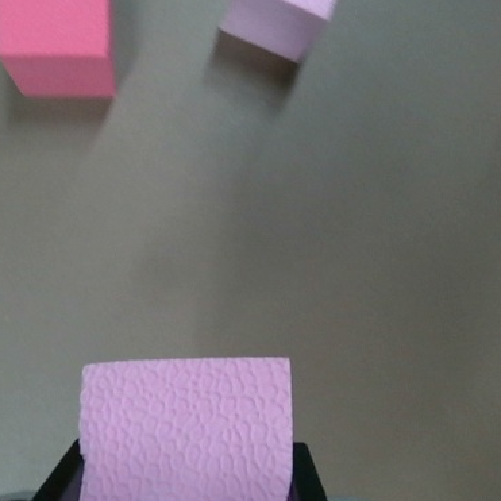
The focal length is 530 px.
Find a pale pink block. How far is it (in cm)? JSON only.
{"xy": [187, 442], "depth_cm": 13.6}
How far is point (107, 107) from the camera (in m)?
0.348
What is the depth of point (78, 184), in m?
0.346
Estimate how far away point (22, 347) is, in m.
0.341
